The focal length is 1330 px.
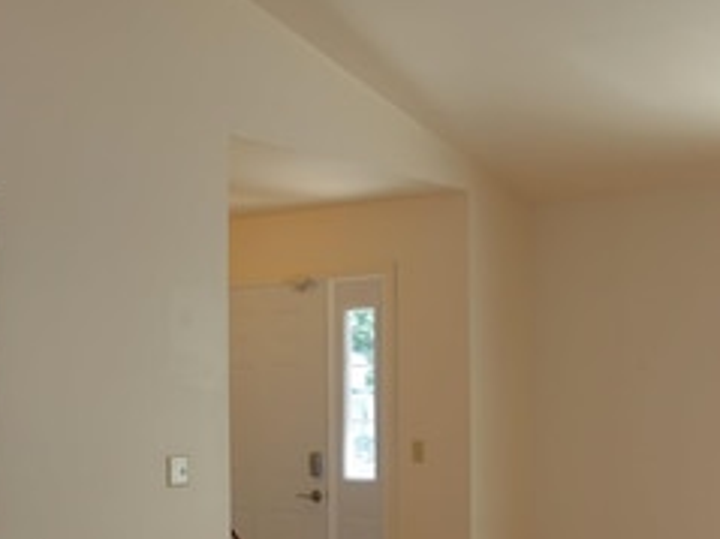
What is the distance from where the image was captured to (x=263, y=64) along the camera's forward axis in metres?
5.48

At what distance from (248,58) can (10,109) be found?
47.8 inches

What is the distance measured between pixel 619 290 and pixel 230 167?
217 centimetres

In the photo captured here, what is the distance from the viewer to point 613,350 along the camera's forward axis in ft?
22.4

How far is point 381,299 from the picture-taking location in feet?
22.6

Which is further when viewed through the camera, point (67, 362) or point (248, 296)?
point (248, 296)

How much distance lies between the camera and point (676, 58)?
5.43 metres

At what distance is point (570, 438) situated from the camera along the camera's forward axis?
694 cm

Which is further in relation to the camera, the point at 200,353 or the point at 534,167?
the point at 534,167

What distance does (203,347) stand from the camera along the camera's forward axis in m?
5.10

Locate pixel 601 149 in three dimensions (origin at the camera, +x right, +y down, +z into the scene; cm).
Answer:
(113, -56, 636)

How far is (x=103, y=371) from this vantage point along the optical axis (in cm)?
470

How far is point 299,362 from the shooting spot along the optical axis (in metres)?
7.17

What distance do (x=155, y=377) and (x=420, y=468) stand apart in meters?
2.18

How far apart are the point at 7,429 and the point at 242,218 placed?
3.23 metres

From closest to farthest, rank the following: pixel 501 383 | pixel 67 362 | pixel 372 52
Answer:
pixel 67 362 → pixel 372 52 → pixel 501 383

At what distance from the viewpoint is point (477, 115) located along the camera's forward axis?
620 centimetres

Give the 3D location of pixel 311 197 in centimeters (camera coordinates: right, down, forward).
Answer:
(-24, -36, 678)

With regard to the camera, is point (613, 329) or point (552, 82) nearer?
point (552, 82)

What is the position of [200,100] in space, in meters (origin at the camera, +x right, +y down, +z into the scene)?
(-0.61, -0.64, 5.17)

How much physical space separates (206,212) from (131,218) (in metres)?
0.39

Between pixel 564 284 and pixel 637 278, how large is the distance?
0.41 m

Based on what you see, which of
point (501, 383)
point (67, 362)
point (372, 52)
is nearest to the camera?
point (67, 362)
